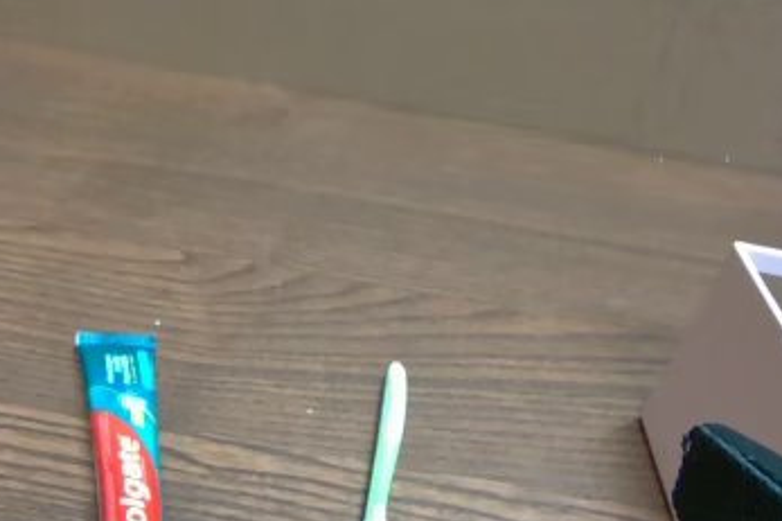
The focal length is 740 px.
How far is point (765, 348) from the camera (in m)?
0.259
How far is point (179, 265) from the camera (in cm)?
39.0
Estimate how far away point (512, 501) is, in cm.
29.4
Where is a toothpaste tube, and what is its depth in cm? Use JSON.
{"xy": [116, 355], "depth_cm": 31.5}
